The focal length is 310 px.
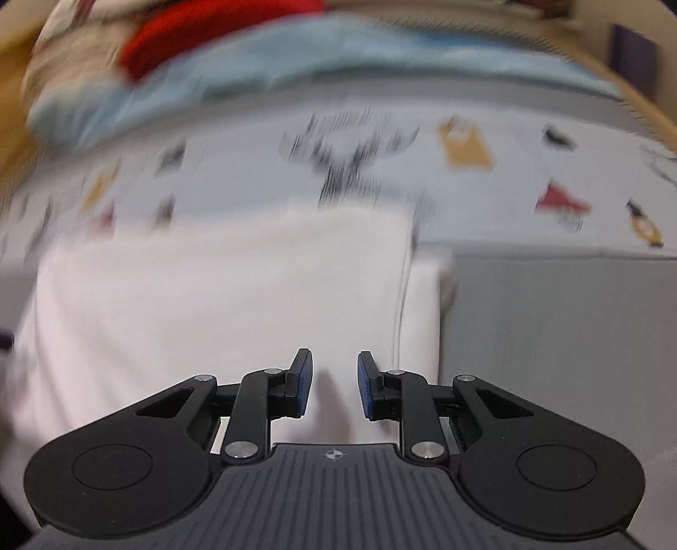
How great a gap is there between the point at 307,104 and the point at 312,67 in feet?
0.497

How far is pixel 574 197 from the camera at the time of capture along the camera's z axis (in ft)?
0.921

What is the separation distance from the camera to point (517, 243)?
254 mm

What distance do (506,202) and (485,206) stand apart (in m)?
0.025

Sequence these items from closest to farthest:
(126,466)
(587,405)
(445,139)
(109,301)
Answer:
(126,466), (587,405), (109,301), (445,139)

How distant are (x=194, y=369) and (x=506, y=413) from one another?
0.682ft

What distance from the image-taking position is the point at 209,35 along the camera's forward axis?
54.5 cm

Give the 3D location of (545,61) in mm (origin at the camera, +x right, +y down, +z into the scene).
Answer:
(563, -602, 552)

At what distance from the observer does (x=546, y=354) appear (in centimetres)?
19.4

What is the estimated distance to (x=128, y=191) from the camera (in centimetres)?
41.2

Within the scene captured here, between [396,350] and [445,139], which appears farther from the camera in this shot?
[445,139]

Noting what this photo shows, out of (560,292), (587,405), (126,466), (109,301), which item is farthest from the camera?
(109,301)

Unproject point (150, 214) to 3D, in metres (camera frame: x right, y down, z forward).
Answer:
(-0.244, -0.093, 0.360)

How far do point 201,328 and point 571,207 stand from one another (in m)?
0.386

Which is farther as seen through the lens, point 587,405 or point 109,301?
point 109,301

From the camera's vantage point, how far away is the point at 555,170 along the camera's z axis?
12.20 inches

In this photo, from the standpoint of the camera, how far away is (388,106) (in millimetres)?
432

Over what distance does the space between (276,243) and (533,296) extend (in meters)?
0.217

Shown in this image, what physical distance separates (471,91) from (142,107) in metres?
0.790

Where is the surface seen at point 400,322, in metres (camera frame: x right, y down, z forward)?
(0.038, 0.022, 0.186)

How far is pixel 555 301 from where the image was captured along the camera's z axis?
0.216m

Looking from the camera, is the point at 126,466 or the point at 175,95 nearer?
the point at 126,466

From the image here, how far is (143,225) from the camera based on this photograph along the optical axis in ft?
1.149
